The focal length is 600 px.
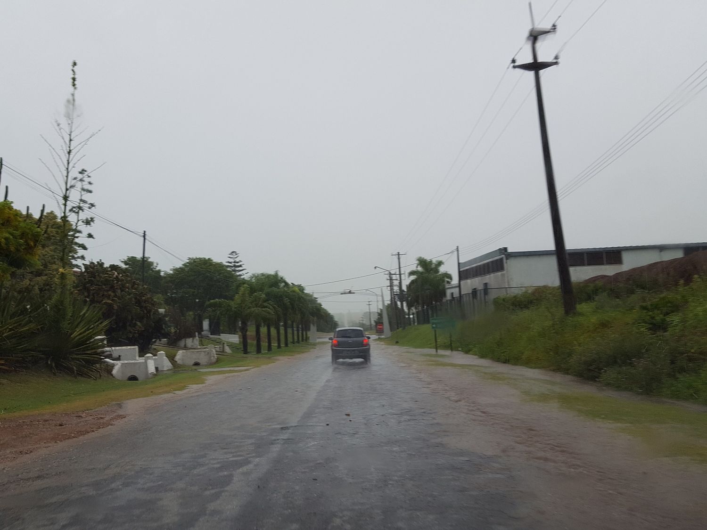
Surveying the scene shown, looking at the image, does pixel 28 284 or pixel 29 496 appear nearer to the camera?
pixel 29 496

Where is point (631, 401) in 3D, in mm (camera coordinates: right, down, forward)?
(5380, 2647, 11711)

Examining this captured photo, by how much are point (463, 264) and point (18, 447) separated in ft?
214

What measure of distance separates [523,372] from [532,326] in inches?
204

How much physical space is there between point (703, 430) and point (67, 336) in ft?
61.6

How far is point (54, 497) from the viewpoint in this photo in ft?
19.1

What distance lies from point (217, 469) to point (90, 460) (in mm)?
1967

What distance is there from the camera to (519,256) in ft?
176

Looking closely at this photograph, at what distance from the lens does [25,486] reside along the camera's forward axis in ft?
20.9

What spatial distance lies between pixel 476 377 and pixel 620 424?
9.03 m

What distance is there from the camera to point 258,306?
47.9 meters

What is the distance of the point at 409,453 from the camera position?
734 cm

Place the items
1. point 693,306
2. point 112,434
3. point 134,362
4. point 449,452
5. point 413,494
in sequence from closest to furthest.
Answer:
point 413,494 < point 449,452 < point 112,434 < point 693,306 < point 134,362

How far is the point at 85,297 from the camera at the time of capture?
3120 centimetres

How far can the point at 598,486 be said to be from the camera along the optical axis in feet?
18.7

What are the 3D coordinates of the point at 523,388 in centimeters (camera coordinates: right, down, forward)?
(406, 295, 1440)

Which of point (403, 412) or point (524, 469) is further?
point (403, 412)

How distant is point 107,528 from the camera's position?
4.77 metres

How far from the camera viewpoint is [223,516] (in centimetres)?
501

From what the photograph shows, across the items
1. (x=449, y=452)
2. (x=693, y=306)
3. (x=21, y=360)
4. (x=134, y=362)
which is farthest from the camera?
(x=134, y=362)

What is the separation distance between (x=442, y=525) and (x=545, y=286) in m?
33.0

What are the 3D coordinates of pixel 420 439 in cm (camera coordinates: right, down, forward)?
(92, 239, 828)

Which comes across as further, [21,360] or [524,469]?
[21,360]
